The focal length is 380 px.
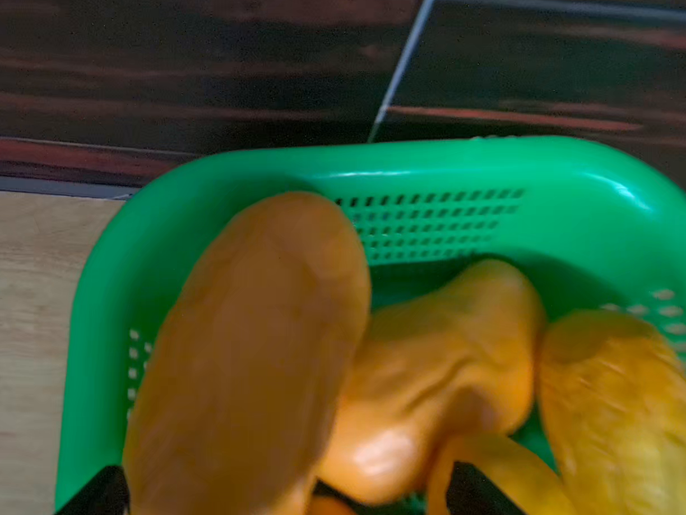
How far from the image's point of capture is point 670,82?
15.5 centimetres

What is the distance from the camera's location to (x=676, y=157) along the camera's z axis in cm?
19.9

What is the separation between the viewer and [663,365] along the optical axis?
168 mm

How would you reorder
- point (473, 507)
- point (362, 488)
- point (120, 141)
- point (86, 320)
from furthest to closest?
point (120, 141)
point (362, 488)
point (86, 320)
point (473, 507)

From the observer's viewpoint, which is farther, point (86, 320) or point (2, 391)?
point (2, 391)

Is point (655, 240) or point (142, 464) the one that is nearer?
point (142, 464)

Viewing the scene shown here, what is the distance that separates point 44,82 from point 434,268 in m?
0.206

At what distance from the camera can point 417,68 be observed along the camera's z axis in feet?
0.466

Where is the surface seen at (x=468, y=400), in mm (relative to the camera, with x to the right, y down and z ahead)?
(50, 56, 167)

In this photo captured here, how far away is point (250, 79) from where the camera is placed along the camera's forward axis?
14.1cm

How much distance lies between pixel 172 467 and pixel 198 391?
0.060ft

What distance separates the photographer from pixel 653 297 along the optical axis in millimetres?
185

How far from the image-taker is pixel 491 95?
0.156 m

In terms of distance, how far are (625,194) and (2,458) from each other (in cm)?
31.8

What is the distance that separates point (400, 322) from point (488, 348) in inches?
1.51

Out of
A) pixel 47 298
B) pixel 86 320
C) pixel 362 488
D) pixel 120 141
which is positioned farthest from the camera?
pixel 47 298

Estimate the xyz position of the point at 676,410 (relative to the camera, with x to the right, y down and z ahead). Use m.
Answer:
(0.120, 0.053, 0.160)

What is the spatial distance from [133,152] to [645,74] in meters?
0.214

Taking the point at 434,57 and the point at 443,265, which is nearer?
the point at 434,57

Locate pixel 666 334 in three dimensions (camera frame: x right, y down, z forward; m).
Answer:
(0.132, 0.031, 0.182)

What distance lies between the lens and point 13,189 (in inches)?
8.50

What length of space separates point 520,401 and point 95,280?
0.182 metres

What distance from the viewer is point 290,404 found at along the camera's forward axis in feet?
0.347
